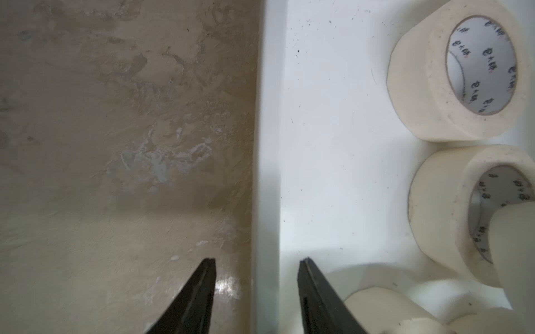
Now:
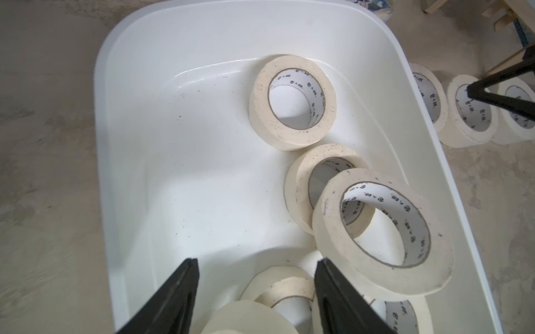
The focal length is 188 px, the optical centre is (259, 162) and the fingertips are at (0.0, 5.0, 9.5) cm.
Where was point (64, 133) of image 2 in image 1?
[62, 30]
